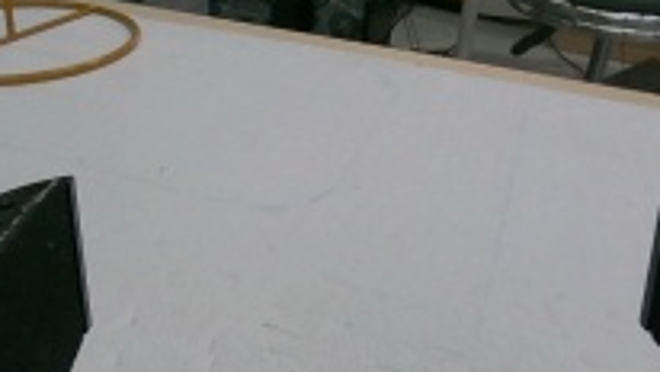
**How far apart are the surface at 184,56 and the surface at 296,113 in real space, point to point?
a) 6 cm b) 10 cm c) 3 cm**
b)

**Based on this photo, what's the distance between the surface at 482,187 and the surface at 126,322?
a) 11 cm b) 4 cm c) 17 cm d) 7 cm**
c)

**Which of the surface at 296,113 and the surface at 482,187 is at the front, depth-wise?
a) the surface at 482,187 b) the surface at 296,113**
a)

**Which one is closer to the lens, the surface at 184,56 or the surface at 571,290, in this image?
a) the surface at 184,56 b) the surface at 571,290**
b)

